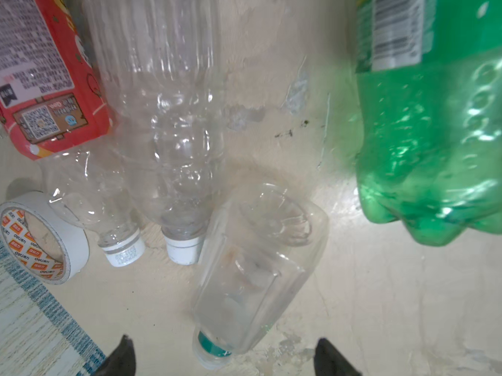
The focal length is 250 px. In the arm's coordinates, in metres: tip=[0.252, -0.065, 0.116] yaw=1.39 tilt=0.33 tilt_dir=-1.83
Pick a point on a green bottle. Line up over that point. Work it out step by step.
Green bottle: at (460, 58)
Going straight down, the gripper lands at: (266, 220)
Error right in the image ≈ 0.062 m
Error up in the image ≈ 0.093 m
Image right, in the arm's axes = (cos(yaw), sin(yaw)) = (cos(1.39), sin(1.39)) = (0.180, 0.984)
Image up, in the arm's axes = (-sin(yaw), cos(yaw)) = (-0.984, 0.180)
Move = error right · image right + error up · image up = 0.062 · (0.180, 0.984) + 0.093 · (-0.984, 0.180) = (-0.080, 0.078) m
Target = tip + move = (0.252, -0.065) + (-0.080, 0.078) = (0.172, 0.013) m
Length of the move = √((-0.080)² + 0.078²) = 0.112 m
Lined up to begin with (within 0.02 m)? 0.112 ≥ 0.02, so no
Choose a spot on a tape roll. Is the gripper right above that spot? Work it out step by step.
Tape roll: at (49, 268)
Going straight down, the gripper lands at: (266, 220)
Error right in the image ≈ -0.230 m
Error up in the image ≈ -0.087 m
Image right, in the arm's axes = (cos(yaw), sin(yaw)) = (cos(1.39), sin(1.39)) = (0.180, 0.984)
Image up, in the arm's axes = (-sin(yaw), cos(yaw)) = (-0.984, 0.180)
Move = error right · image right + error up · image up = -0.230 · (0.180, 0.984) + (-0.087) · (-0.984, 0.180) = (0.044, -0.242) m
Target = tip + move = (0.252, -0.065) + (0.044, -0.242) = (0.296, -0.307) m
Length of the move = √(0.044² + (-0.242)²) = 0.246 m
Lined up (within 0.02 m)? 0.246 ≥ 0.02, so no
